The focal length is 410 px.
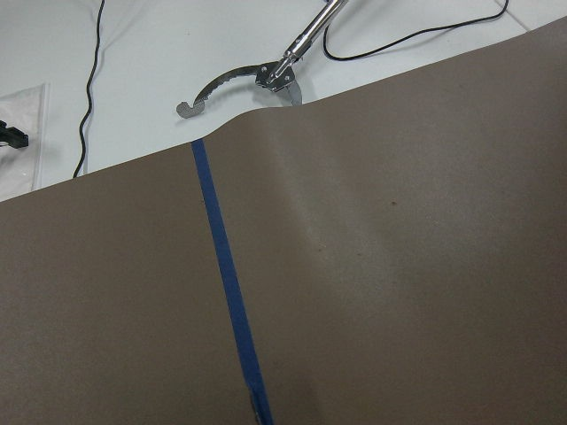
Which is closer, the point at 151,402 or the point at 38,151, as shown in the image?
the point at 151,402

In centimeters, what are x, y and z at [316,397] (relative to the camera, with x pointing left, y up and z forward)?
(-1.8, -10.0, 22.5)

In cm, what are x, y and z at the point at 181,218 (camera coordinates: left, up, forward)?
(7.5, -0.2, 30.2)

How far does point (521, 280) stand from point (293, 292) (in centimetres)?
13.5

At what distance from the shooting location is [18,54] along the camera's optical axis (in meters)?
0.641

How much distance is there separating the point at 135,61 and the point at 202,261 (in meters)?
0.426

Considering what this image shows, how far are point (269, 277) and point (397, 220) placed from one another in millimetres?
93

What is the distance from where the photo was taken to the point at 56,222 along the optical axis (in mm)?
318

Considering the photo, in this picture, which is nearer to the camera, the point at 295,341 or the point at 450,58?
the point at 295,341

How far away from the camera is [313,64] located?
53.1 centimetres

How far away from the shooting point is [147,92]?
21.54 inches

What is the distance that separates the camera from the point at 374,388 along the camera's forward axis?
0.223 meters

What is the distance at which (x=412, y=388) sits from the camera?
0.220 meters

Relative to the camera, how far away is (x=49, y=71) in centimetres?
60.5

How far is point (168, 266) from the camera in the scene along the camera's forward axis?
28.2cm

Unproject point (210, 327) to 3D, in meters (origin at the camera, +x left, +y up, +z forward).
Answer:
(0.046, -0.070, 0.255)

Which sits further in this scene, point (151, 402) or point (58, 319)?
point (58, 319)

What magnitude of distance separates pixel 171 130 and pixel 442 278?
373mm

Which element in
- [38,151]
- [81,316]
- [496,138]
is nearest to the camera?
[81,316]

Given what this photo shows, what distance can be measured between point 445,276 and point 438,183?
0.227 feet

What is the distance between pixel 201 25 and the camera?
0.608m

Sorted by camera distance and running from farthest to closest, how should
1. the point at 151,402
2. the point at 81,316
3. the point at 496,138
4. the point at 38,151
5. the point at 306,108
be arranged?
the point at 38,151
the point at 306,108
the point at 496,138
the point at 81,316
the point at 151,402
